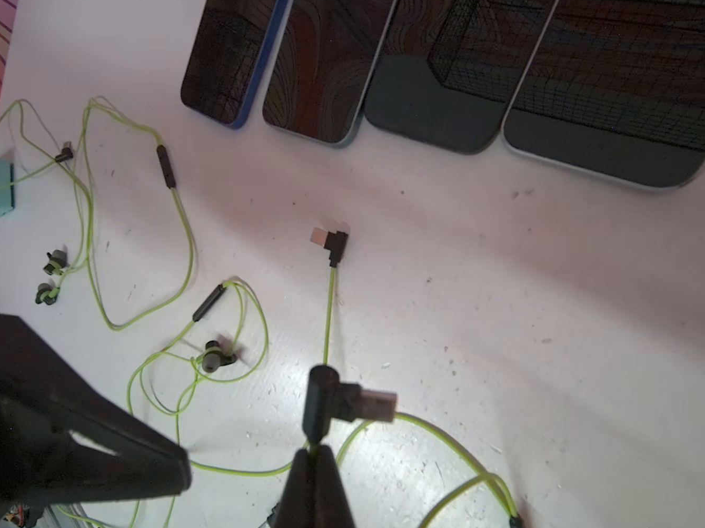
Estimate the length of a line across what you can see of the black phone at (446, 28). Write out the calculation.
Real span ≈ 7.4 cm
Edge pixels: (395, 11), (529, 57)
Span in the image = √((529 - 395)² + (57 - 11)²) = 142 px
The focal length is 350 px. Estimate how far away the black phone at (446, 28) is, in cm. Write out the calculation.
Distance from the camera = focal length · real span / span in the image = 350 · 7.4 / 142 = 18.2 cm
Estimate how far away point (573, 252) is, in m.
0.155
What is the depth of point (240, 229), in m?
0.256
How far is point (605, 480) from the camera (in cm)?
14.8
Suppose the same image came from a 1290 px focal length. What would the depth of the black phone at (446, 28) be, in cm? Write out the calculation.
Distance from the camera = focal length · real span / span in the image = 1290 · 7.4 / 142 = 67.2 cm
